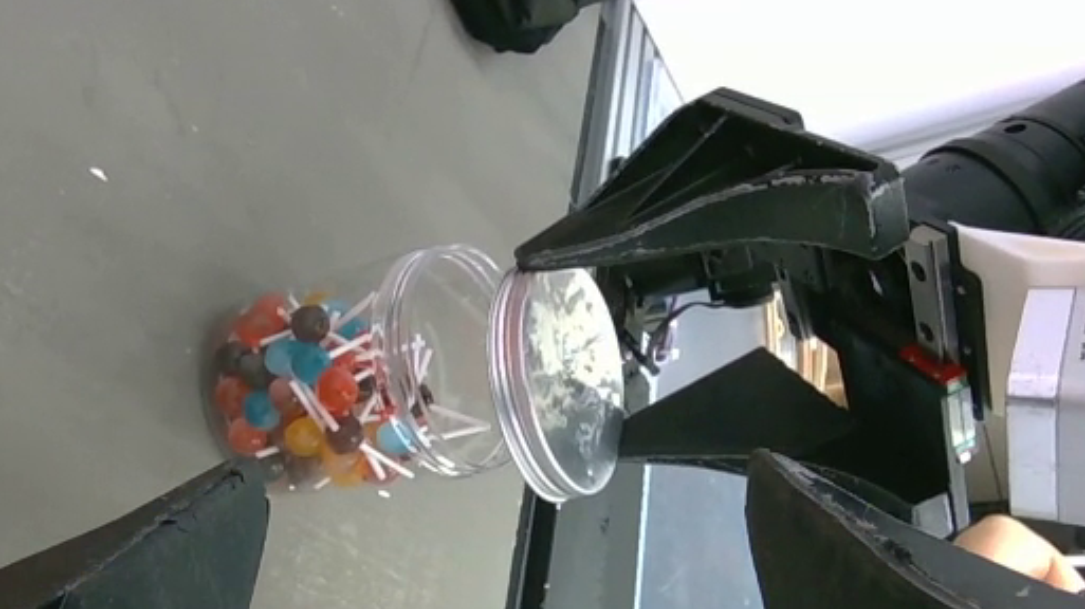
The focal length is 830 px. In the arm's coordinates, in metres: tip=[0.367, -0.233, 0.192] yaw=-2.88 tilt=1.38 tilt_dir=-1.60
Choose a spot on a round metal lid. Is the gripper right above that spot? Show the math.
Round metal lid: at (555, 341)
Where the gripper would land: (19, 549)
Offset right in the image: about 0.102 m
Offset up in the image: about 0.071 m
Image right, in the arm's axes = (cos(yaw), sin(yaw)) = (cos(-2.88), sin(-2.88)) = (-0.966, -0.259)
Image up, in the arm's axes = (-sin(yaw), cos(yaw)) = (0.259, -0.966)
Move = offset right * image right + offset up * image up = 0.102 * (-0.966, -0.259) + 0.071 * (0.259, -0.966) = (-0.080, -0.095) m
Goal = tip + move = (0.367, -0.233) + (-0.080, -0.095) = (0.287, -0.328) m
Distance to move = sqrt((-0.080)^2 + (-0.095)^2) = 0.124 m
Lined up (within 0.02 m)? 0.124 >= 0.02, so no
